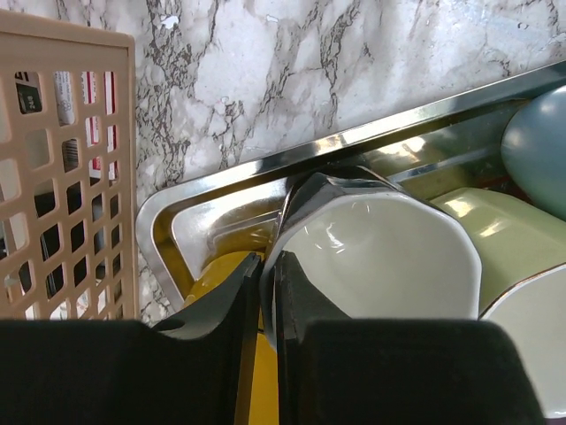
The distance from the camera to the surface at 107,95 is 18 centimeters.
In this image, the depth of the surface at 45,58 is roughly 13 centimeters.
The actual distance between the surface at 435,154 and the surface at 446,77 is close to 5 centimeters.
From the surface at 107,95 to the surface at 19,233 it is 9 centimeters.
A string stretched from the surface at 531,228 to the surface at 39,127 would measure 21 centimeters.
